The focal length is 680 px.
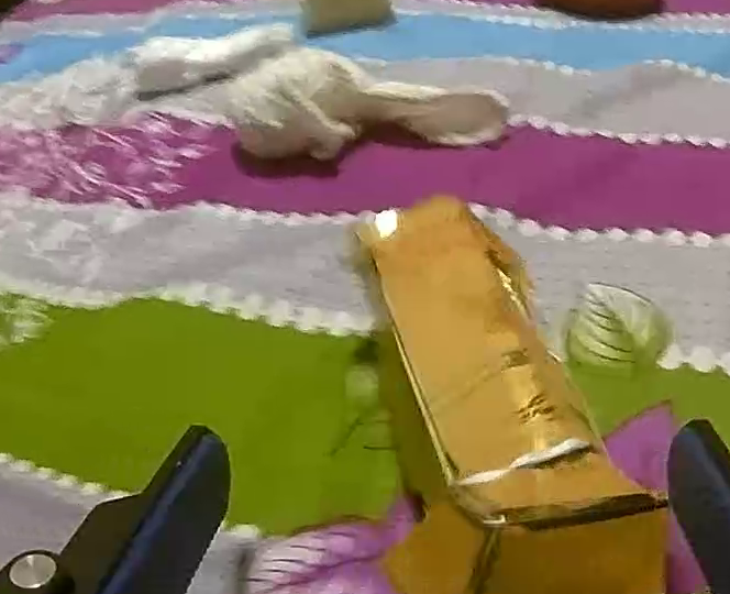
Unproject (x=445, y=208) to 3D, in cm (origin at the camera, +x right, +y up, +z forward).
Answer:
(1.9, 2.1, 15.9)

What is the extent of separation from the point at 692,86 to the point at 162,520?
0.845 feet

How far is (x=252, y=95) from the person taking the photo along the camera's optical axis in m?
0.222

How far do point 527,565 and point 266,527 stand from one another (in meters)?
0.066

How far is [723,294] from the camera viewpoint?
165mm

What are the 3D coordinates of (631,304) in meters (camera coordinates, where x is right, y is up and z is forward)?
(0.070, -0.002, 0.169)

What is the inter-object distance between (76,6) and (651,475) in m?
0.479

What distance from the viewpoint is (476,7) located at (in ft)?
1.078

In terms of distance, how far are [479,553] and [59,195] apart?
229 mm

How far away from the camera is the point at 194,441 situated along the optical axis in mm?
111

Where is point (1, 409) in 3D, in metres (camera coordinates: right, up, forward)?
(-0.107, -0.034, 0.176)

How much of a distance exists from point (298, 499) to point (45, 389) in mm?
87

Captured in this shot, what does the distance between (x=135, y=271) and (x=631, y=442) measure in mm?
156

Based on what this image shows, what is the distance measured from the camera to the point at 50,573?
75 millimetres

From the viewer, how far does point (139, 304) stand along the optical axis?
0.651ft

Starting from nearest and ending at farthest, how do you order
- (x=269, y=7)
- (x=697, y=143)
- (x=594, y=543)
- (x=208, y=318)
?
(x=594, y=543) < (x=208, y=318) < (x=697, y=143) < (x=269, y=7)

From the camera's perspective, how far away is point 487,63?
281mm

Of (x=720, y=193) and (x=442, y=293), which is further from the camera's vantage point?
(x=720, y=193)

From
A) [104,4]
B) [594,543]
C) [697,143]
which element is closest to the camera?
[594,543]

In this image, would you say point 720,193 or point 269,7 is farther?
point 269,7

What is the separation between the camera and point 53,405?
174 mm

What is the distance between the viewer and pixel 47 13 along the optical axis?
0.434m

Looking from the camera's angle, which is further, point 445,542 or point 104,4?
point 104,4
